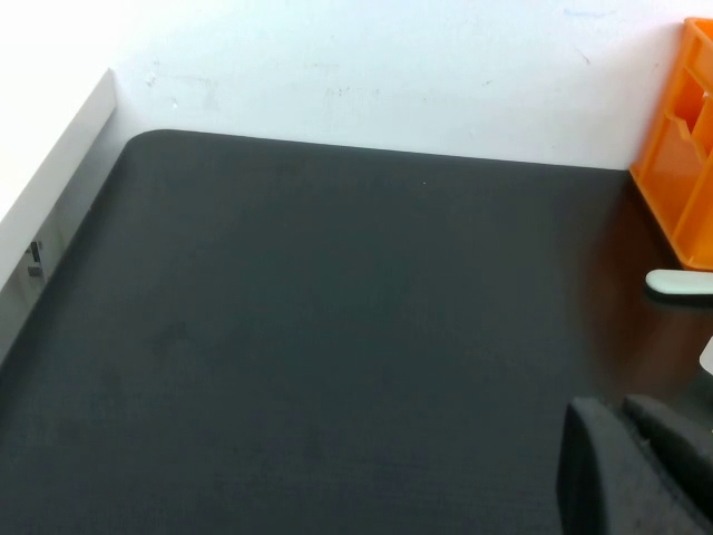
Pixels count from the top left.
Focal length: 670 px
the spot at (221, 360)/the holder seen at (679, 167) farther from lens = holder seen at (679, 167)
